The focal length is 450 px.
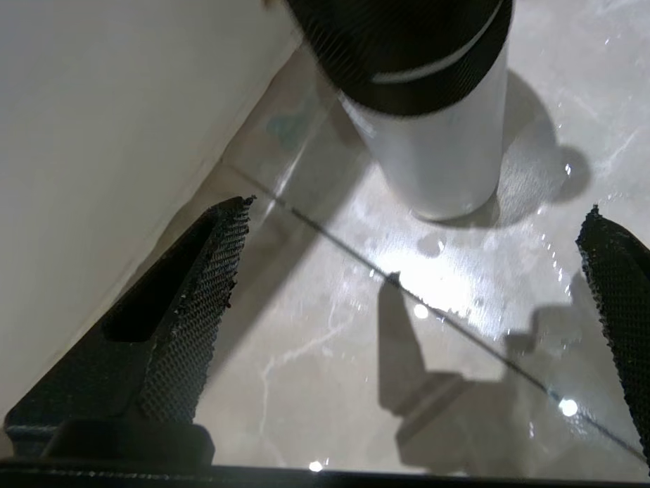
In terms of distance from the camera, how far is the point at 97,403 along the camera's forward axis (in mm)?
69

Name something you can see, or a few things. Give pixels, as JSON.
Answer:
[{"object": "black-capped white cylinder", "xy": [440, 130]}]

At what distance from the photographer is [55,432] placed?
6.5cm

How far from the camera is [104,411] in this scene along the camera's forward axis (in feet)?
0.221

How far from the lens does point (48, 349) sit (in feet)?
1.032

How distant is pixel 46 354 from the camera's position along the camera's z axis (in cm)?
31.4
